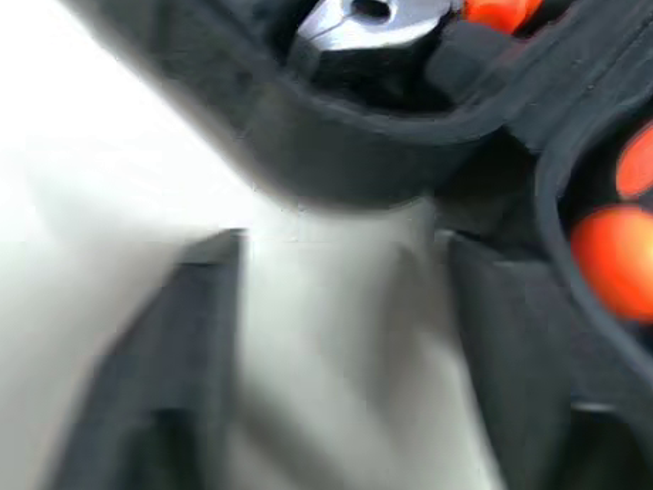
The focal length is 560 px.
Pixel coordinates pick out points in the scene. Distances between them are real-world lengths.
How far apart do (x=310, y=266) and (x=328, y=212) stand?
0.042 ft

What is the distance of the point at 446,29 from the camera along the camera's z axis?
0.11 m

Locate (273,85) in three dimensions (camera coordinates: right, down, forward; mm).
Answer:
(-9, -26, 91)

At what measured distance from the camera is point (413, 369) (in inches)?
4.17

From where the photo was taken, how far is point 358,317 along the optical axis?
10.7cm

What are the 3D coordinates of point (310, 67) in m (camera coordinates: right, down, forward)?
(-0.003, -0.032, 0.100)

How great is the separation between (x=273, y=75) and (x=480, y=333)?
0.173 ft

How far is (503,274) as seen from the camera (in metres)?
0.09

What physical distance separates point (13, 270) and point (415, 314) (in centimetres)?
7.3

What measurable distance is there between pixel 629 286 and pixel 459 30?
0.06m

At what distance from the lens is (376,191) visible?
0.341ft

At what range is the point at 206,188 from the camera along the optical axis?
0.359 ft

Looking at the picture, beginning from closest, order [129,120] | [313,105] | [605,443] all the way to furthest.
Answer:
1. [605,443]
2. [313,105]
3. [129,120]

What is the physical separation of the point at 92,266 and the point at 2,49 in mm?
51

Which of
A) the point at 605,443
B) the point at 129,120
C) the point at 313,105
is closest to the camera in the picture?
the point at 605,443

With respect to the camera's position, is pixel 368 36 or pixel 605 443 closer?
pixel 605 443

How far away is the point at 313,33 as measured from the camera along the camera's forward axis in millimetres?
100

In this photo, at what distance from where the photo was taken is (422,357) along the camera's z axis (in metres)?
0.11

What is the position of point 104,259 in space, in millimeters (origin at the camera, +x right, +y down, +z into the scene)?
(-39, 2, 96)

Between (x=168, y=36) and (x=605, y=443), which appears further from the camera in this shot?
(x=168, y=36)

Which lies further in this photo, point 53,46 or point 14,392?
point 53,46

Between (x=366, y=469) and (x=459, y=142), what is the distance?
57 mm

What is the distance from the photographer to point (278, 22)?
0.349ft
